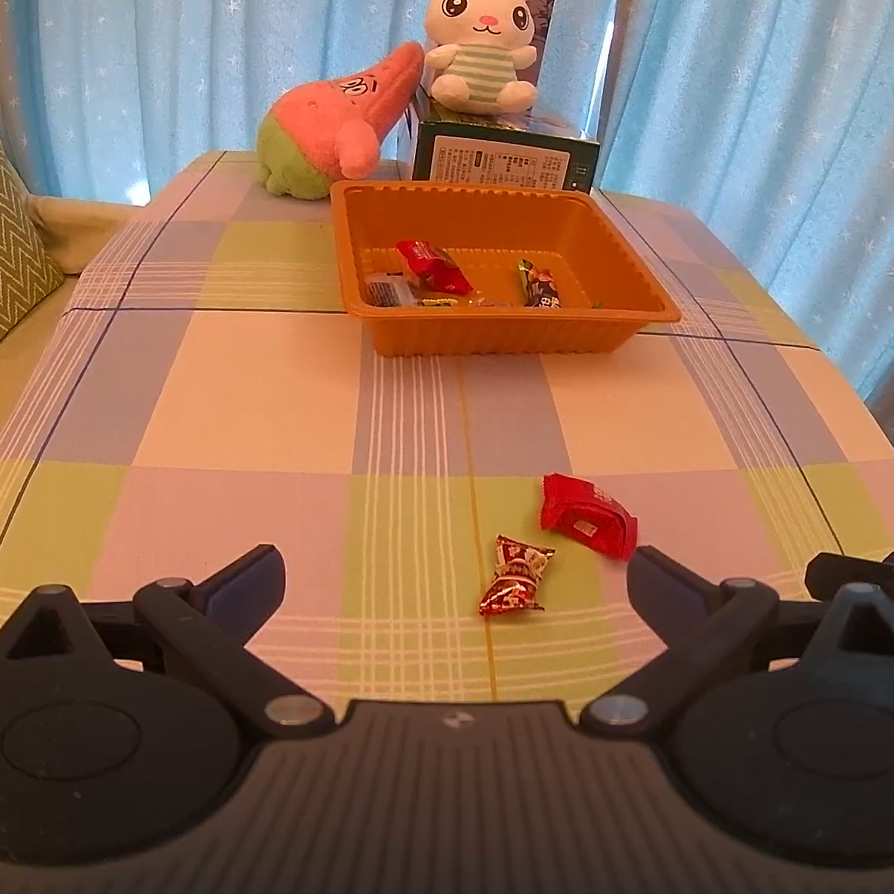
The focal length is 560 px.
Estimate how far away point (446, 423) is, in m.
0.380
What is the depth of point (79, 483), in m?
0.289
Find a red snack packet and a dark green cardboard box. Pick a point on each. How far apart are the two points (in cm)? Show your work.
Red snack packet: pixel (576, 509), depth: about 31.2 cm
Dark green cardboard box: pixel (535, 150), depth: about 54.2 cm
Difference in the image plane: about 33.8 cm
Depth difference = 54.2 - 31.2 = 23.0 cm
Total distance = sqrt(difference in the image plane^2 + depth difference^2) = sqrt(33.8^2 + 23.0^2) = 40.9 cm
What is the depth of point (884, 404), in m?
1.044
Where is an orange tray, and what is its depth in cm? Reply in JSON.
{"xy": [485, 230], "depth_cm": 53.7}
